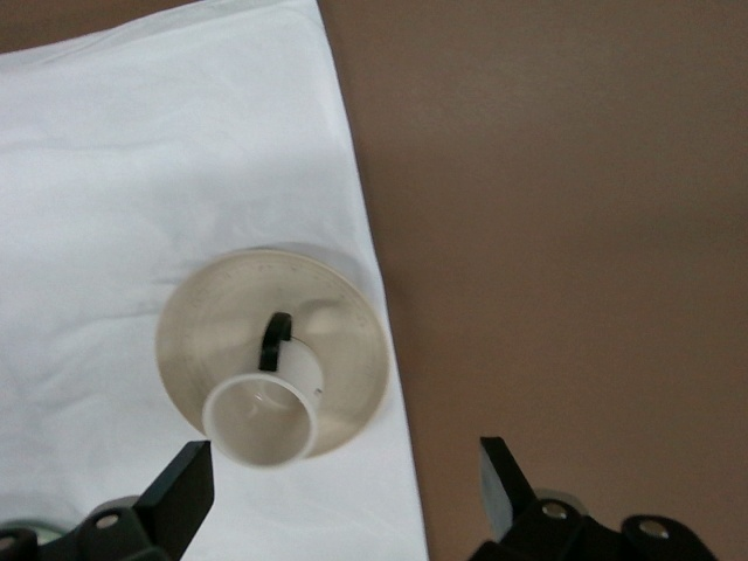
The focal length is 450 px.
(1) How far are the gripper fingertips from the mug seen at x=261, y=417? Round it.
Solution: 0.33 meters
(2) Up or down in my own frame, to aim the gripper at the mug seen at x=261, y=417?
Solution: down
